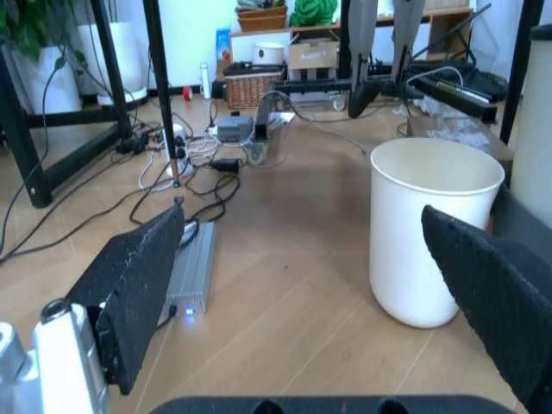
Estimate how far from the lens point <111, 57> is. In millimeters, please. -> The camera is 1586 millimeters from point <111, 57>.
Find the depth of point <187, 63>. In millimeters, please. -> I'd say 2535 millimeters.
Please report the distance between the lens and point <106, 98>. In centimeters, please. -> It's about 222.9 centimeters away.
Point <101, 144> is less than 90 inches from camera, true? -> Yes.
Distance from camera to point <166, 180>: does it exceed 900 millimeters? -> Yes.
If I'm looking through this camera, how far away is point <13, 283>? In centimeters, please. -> I'd say 77.6 centimeters.
